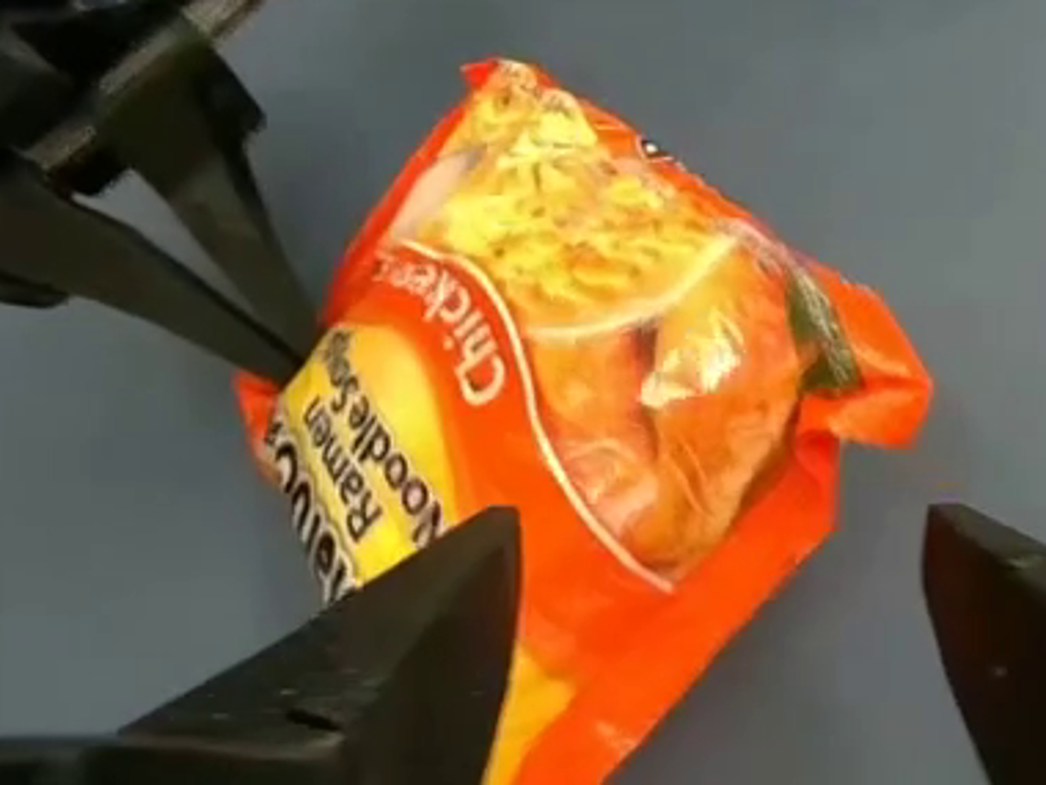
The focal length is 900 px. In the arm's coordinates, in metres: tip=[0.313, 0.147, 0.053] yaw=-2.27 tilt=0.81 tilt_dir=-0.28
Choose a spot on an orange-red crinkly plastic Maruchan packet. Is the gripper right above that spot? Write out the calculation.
Orange-red crinkly plastic Maruchan packet: at (598, 364)
Where the gripper would land: (848, 615)
Gap right in the image: about -0.028 m
Gap up in the image: about 0.034 m
Image right, in the arm's axes = (cos(yaw), sin(yaw)) = (cos(-2.27), sin(-2.27)) = (-0.644, -0.765)
Image up, in the arm's axes = (-sin(yaw), cos(yaw)) = (0.765, -0.644)
Move = gap right * image right + gap up * image up = -0.028 * (-0.644, -0.765) + 0.034 * (0.765, -0.644) = (0.044, 0.000) m
New position = tip + move = (0.313, 0.147) + (0.044, 0.000) = (0.357, 0.147) m
Distance to move = sqrt(0.044^2 + 0.000^2) = 0.044 m
Lined up (within 0.02 m)? 0.044 >= 0.02, so no
